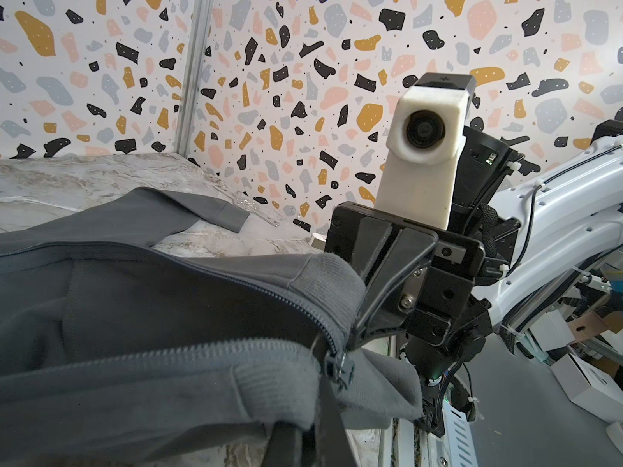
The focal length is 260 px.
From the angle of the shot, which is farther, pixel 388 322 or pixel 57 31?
pixel 57 31

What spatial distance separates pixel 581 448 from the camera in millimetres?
435

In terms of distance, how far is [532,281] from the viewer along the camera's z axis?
348 millimetres

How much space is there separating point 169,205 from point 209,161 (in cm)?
34.5

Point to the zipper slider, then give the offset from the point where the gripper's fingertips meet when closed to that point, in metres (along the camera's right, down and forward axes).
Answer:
(341, 365), offset (0.015, -0.005, 0.012)

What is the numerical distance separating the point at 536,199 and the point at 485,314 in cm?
14.1

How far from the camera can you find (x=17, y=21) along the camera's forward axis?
1.366 feet

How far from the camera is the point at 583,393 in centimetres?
52.3

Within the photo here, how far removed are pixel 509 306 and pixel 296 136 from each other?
1.937 feet

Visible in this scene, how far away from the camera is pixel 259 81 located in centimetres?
71.8

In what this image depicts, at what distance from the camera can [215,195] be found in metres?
0.641

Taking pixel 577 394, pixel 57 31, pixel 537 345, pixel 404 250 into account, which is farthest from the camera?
pixel 537 345

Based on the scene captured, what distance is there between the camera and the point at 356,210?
184 mm

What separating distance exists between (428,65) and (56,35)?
0.728 meters

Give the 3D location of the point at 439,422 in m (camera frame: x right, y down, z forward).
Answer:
(0.170, 0.235, 0.340)

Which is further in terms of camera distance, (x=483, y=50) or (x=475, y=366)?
(x=483, y=50)

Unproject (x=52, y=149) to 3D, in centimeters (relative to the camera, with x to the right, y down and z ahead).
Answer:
(-52.6, -15.9, 52.1)

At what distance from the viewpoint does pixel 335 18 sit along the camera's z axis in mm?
640
